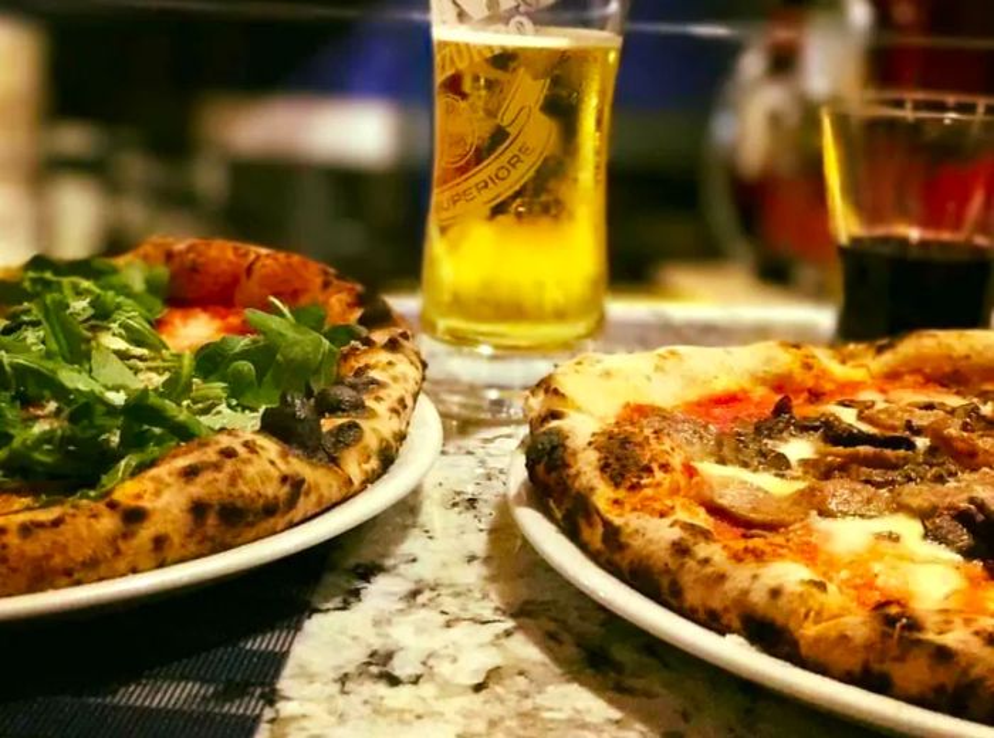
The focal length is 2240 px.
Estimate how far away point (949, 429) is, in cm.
75.8
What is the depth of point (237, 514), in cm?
64.8
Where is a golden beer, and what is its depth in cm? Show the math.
Location: (519, 188)
Edges: (507, 347), (530, 37)
Size in pixels = √((530 − 507)² + (347 − 37)²) = 311 px
Real size ≈ 12.0 cm
Distance = focal length × real size / size in pixels = 2240 × 12.0 / 311 = 86.4 cm
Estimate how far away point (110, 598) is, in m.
0.62
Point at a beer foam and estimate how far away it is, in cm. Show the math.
Location: (528, 40)
Edges: (432, 33), (621, 40)
Size in pixels = √((621 − 432)² + (40 − 33)²) = 189 px
Real size ≈ 7.1 cm
Distance = focal length × real size / size in pixels = 2240 × 7.1 / 189 = 84.1 cm
